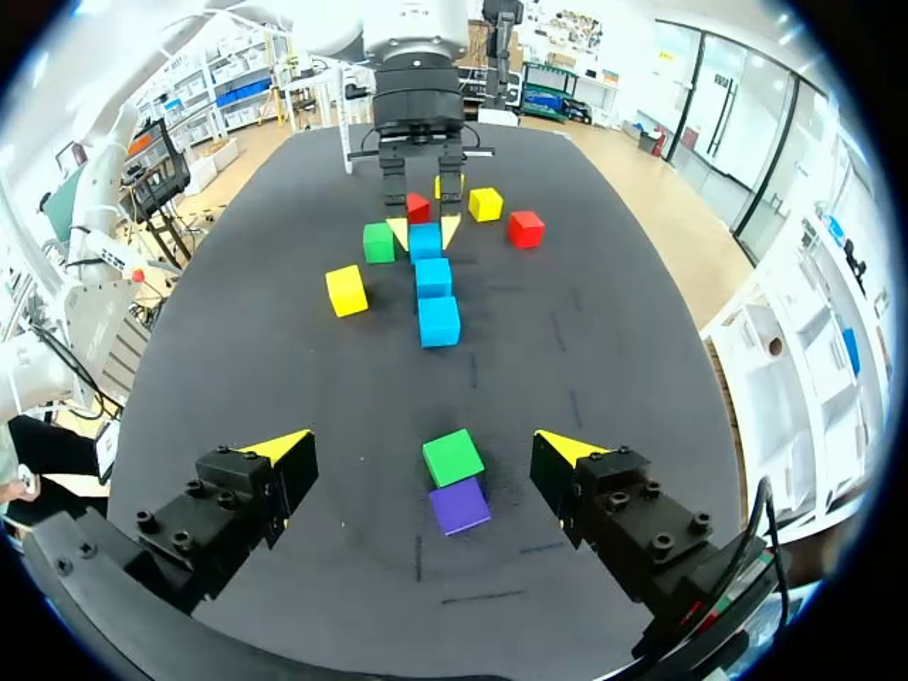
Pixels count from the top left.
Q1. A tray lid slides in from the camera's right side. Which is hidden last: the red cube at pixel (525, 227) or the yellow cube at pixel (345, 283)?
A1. The yellow cube

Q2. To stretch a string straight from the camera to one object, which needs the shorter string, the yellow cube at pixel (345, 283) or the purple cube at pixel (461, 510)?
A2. The purple cube

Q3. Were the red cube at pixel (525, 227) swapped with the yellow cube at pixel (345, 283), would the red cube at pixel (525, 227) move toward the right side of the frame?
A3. No

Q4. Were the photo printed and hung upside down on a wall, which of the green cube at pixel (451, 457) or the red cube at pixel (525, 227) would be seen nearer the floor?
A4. The red cube

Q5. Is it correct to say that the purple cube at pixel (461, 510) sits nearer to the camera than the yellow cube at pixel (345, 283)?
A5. Yes

